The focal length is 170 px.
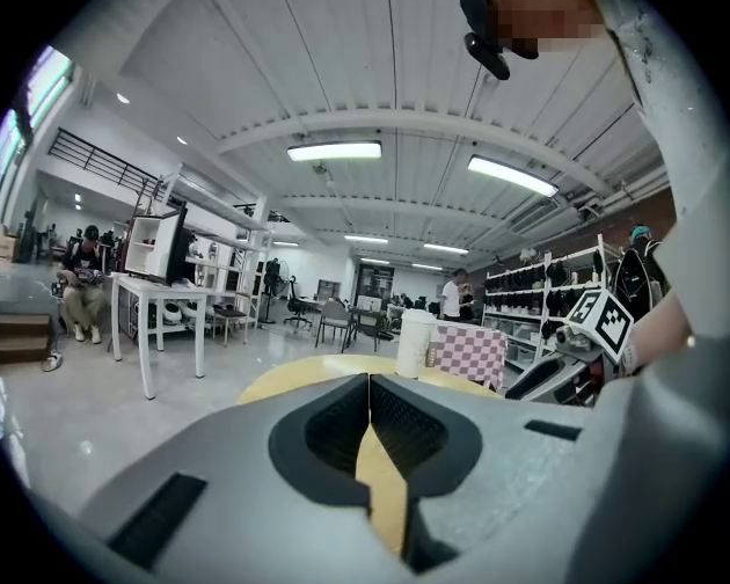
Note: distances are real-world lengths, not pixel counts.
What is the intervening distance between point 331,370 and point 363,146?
6.945ft

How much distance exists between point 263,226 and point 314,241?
2154mm

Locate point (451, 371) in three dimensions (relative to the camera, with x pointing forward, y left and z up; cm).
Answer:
(133.5, -73.7, -68.2)

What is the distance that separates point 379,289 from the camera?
499.4 cm

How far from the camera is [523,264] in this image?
314.2 cm

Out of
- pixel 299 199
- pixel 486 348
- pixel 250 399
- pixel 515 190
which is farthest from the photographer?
pixel 299 199

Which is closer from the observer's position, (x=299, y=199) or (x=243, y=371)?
(x=243, y=371)

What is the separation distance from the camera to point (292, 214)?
3989mm

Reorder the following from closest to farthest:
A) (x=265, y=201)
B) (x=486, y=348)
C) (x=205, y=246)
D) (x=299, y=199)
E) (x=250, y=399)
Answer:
(x=250, y=399)
(x=486, y=348)
(x=265, y=201)
(x=299, y=199)
(x=205, y=246)

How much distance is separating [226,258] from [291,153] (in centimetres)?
403.0

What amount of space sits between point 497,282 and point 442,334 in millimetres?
3111

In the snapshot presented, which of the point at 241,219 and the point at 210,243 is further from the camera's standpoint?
the point at 210,243

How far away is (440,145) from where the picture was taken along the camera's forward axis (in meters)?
1.679

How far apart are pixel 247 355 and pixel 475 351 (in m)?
2.426

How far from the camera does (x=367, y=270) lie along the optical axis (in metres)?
5.038

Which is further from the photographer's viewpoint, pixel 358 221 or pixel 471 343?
pixel 358 221

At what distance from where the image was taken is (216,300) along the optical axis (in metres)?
2.341

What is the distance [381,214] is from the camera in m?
3.851

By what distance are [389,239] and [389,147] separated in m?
2.846

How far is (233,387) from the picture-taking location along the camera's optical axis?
116.2 cm

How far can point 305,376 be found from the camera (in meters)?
0.375

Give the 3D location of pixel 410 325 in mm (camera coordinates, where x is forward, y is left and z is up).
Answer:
(439, -118, -86)

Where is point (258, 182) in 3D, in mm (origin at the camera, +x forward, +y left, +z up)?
(2759, 2061, 2128)
